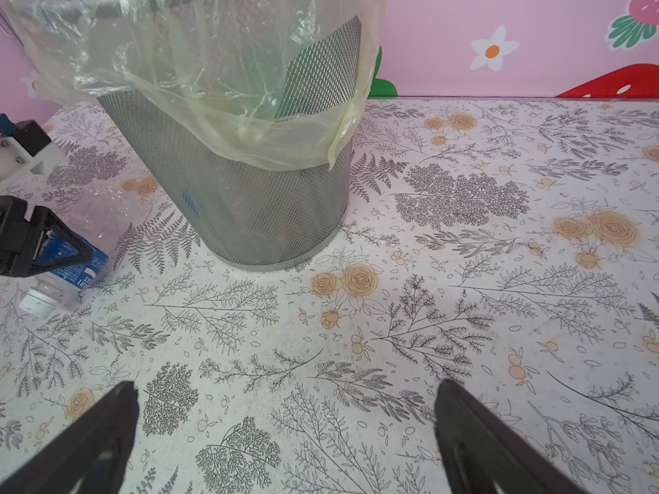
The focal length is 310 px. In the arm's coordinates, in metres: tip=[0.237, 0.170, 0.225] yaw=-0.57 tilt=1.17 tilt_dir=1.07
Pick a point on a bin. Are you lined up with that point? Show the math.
Bin: at (257, 205)
Going straight down, the gripper lands at: (326, 463)
Error right in the picture ≈ -0.038 m
Error up in the picture ≈ 0.162 m
Picture right, in the arm's axes = (cos(yaw), sin(yaw)) = (cos(-0.57), sin(-0.57)) = (0.842, -0.540)
Picture up, in the arm's axes = (-sin(yaw), cos(yaw)) = (0.540, 0.842)
Move = error right * picture right + error up * picture up = -0.038 * (0.842, -0.540) + 0.162 * (0.540, 0.842) = (0.055, 0.157) m
Goal = tip + move = (0.237, 0.170) + (0.055, 0.157) = (0.292, 0.327) m
Length of the move = sqrt(0.055^2 + 0.157^2) = 0.166 m
Lined up (within 0.02 m)? 0.166 >= 0.02, so no
